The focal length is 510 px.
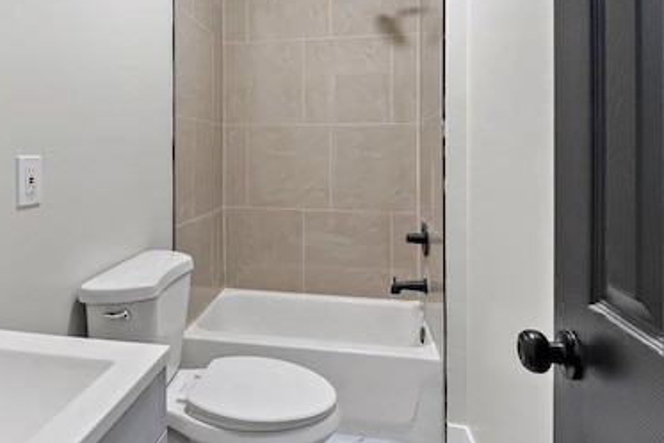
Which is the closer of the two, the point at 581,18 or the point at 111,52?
the point at 581,18

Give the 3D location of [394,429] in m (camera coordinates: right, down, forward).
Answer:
(0.23, 0.80, 2.16)

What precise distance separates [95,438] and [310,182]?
82.9 inches

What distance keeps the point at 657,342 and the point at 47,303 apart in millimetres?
1216

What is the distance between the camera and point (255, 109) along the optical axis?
8.78 feet

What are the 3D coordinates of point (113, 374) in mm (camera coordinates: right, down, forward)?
(-346, 238, 798)

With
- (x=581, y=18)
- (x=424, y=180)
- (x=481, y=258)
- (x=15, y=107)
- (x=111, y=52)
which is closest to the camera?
(x=581, y=18)

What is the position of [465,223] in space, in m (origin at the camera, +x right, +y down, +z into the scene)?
(0.47, 0.00, 1.97)

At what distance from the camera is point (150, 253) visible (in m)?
1.68

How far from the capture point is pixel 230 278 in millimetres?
2778

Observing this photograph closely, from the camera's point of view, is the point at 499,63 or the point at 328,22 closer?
the point at 499,63

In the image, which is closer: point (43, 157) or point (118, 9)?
point (43, 157)

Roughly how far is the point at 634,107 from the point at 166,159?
164 centimetres

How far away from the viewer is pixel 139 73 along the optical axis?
1646 mm

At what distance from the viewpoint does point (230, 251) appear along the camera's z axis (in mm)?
2767

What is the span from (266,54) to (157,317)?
1677 millimetres

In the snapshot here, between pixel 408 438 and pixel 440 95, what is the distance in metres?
1.35

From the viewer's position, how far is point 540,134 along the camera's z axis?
1.16 m

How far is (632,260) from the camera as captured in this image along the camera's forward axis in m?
0.57

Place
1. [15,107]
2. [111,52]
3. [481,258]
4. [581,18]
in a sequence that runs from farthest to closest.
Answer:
[481,258] → [111,52] → [15,107] → [581,18]

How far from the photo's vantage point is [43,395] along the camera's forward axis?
2.71 feet

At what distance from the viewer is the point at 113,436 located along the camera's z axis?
0.74m

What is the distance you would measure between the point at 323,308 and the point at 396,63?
1.29 m
